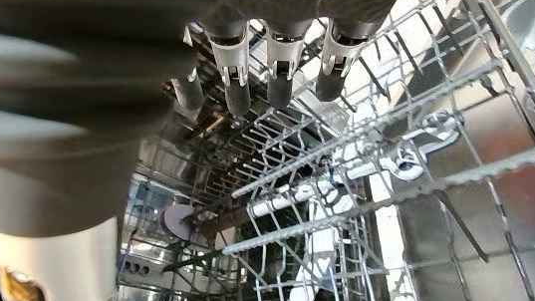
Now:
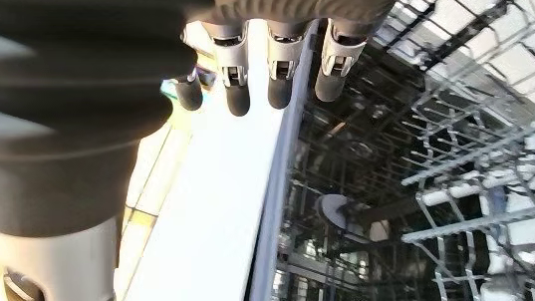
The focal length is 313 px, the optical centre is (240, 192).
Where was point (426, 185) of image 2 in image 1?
[256, 196]
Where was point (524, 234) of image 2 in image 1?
[322, 242]
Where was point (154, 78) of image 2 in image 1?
on the gripper
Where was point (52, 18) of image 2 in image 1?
on the gripper
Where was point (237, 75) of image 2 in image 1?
on the gripper
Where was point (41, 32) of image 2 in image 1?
on the gripper
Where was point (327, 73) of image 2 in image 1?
on the gripper
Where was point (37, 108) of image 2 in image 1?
on the gripper
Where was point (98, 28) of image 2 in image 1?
on the gripper
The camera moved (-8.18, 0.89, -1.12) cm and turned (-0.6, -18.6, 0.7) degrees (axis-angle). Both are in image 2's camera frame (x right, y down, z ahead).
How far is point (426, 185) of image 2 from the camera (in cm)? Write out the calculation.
In image 1: (256, 196)
Lens distortion: small
Without the rotation = (256, 196) rotated by (0.6, 18.6, -0.7) degrees = (363, 192)
Disparity in x = 363 − 426 = -63 px
Pixels from centre = 363 − 240 = 123 px
Depth = (focal length × move right − pixels from centre × move ahead) / disparity = (313 × (-8.18) − 123 × (-1.12)) / (-63) = (-2560.34 − (-137.76)) / (-63) = -2422.58 / (-63) = 38.5 cm
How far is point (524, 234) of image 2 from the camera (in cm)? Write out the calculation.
In image 1: (322, 242)
Lens distortion: small
Without the rotation = (322, 242) rotated by (0.6, 18.6, -0.7) degrees = (446, 244)
Disparity in x = 446 − 524 = -78 px
Pixels from centre = 446 − 240 = 206 px
Depth = (focal length × move right − pixels from centre × move ahead) / disparity = (313 × (-8.18) − 206 × (-1.12)) / (-78) = (-2560.34 − (-230.72)) / (-78) = -2329.62 / (-78) = 29.9 cm
